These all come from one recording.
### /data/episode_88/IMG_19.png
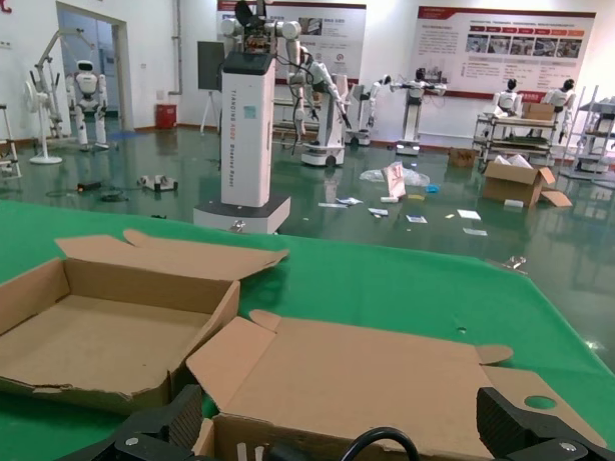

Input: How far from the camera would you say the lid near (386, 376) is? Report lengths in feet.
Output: 1.3 feet
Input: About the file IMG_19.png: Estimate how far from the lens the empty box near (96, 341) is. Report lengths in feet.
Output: 1.4 feet
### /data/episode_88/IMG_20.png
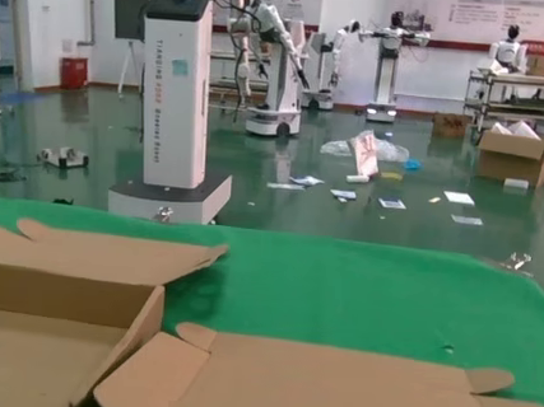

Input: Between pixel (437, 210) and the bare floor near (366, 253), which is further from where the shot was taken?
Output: pixel (437, 210)
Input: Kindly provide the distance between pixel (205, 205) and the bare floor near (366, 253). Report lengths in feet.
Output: 6.1 feet
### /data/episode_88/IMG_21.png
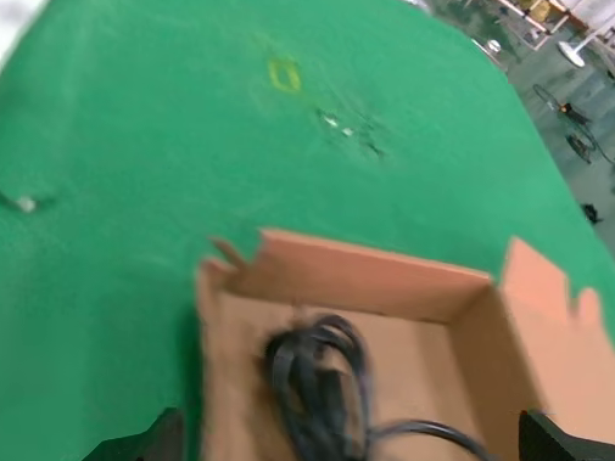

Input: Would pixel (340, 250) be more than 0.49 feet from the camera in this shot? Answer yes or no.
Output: yes
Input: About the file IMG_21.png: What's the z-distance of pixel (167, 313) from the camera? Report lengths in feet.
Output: 0.8 feet
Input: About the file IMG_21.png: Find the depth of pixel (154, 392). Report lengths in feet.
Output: 0.8 feet
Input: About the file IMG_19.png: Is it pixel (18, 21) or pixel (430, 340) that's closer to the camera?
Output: pixel (430, 340)
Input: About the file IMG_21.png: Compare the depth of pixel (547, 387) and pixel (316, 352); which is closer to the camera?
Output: pixel (316, 352)
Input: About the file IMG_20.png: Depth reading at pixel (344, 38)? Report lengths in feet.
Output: 20.9 feet
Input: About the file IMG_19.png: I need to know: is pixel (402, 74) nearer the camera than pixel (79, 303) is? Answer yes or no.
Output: no
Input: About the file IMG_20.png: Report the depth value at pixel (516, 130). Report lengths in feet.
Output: 15.4 feet
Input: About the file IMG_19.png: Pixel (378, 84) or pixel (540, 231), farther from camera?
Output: pixel (378, 84)
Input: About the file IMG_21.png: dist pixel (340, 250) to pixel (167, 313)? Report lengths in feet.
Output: 0.3 feet
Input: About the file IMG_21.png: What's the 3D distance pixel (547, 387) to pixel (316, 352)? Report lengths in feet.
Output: 0.6 feet
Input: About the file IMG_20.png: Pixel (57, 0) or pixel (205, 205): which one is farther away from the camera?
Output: pixel (57, 0)
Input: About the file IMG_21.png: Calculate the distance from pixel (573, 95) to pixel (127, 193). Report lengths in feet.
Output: 15.1 feet
